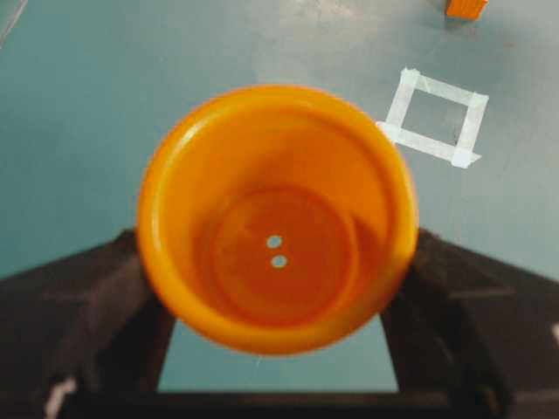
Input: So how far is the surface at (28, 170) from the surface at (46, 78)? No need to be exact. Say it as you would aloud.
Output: seventy-one millimetres
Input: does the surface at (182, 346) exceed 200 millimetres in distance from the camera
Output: yes
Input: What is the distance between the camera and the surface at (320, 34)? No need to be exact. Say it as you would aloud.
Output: four hundred eighteen millimetres
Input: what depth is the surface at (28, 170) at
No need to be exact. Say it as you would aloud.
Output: three hundred eighty-seven millimetres
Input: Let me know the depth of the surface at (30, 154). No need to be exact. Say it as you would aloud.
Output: three hundred ninety millimetres
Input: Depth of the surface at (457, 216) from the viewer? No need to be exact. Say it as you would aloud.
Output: three hundred eighty-six millimetres
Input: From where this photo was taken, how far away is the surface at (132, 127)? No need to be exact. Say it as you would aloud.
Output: three hundred ninety-six millimetres
